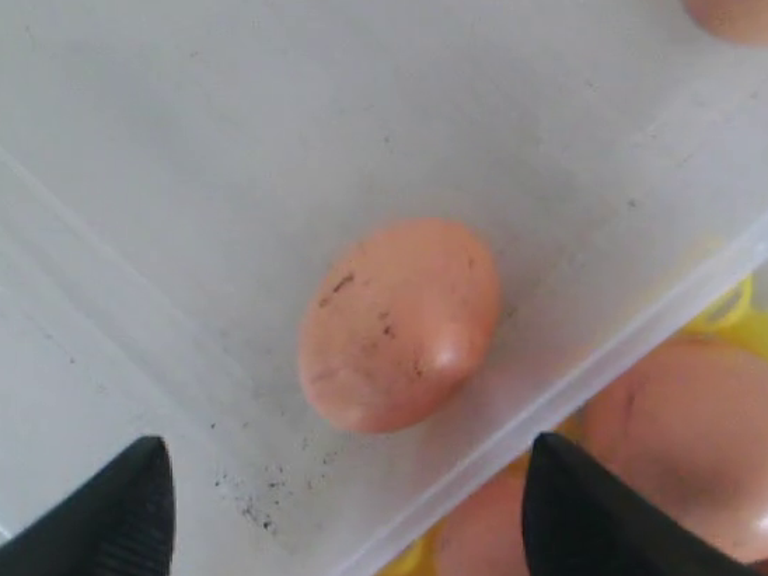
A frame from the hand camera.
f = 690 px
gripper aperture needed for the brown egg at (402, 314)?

The brown egg at (402, 314): about 5.3 cm.

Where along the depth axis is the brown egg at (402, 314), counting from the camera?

Estimated at 14.7 cm.

